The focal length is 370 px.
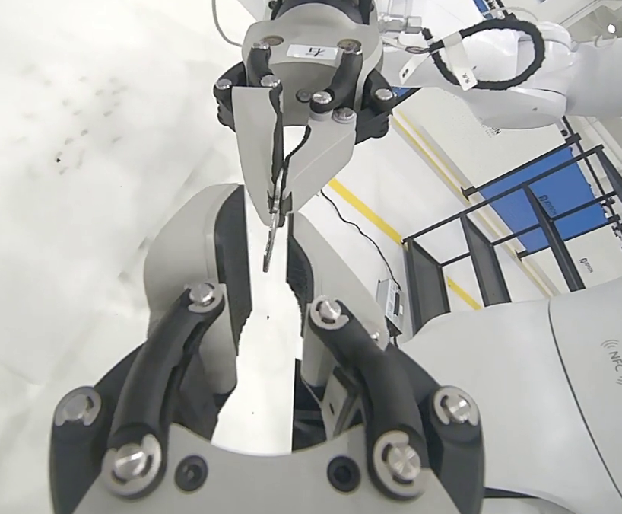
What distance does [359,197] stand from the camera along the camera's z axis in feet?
7.39

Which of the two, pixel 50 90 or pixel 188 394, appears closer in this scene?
pixel 188 394

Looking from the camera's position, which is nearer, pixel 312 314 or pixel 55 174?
pixel 312 314

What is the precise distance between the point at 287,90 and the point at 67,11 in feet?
0.74

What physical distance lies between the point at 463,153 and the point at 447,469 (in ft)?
14.75

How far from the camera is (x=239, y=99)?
0.496ft

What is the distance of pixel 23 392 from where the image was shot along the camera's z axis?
0.524ft

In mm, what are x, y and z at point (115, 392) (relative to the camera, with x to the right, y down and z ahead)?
(-42, 29, 77)

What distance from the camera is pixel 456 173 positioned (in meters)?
4.14

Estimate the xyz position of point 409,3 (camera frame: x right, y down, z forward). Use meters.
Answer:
(0.075, -0.189, 0.259)

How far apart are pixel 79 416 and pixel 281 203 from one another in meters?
0.09

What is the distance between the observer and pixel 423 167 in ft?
11.83

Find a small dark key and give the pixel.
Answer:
(272, 235)

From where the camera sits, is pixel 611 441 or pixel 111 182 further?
pixel 611 441

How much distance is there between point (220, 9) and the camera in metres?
0.45

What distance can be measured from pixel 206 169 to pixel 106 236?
0.405 ft

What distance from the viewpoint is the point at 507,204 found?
3.66 meters

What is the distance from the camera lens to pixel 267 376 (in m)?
0.29
